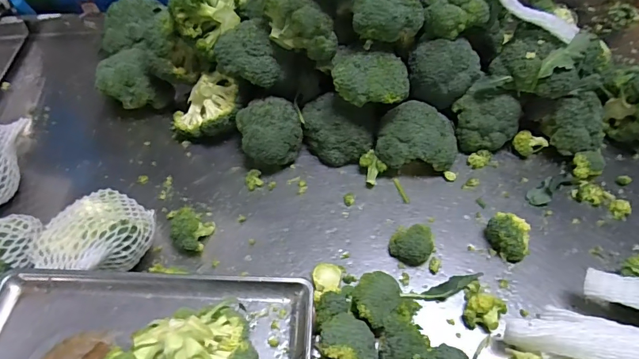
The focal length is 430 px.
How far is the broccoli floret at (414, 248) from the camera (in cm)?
61.0
